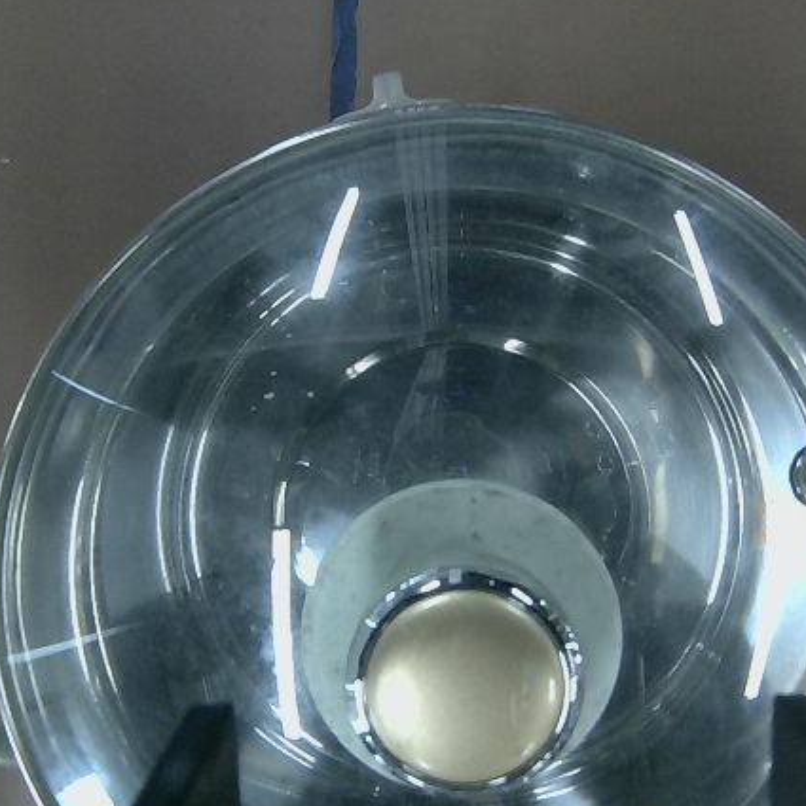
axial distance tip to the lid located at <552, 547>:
3.0 centimetres
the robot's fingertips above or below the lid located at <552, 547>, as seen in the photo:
Below
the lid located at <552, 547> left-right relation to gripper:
Right
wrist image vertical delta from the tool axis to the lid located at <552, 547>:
Up 2.5 centimetres
